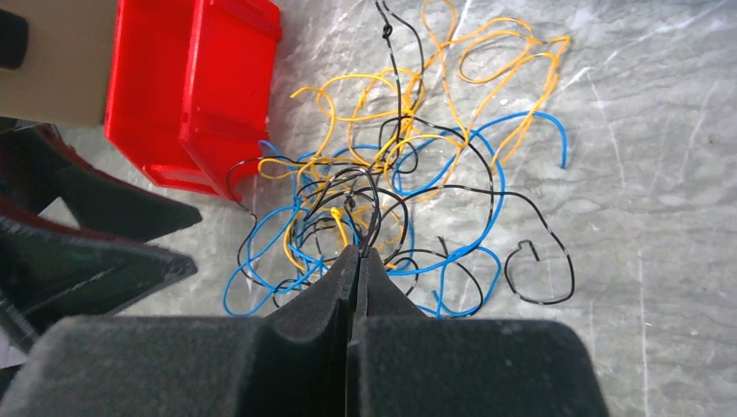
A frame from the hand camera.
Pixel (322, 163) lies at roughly 30 cm from the camera.
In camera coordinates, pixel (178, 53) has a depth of 35 cm.
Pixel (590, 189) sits 20 cm from the camera.
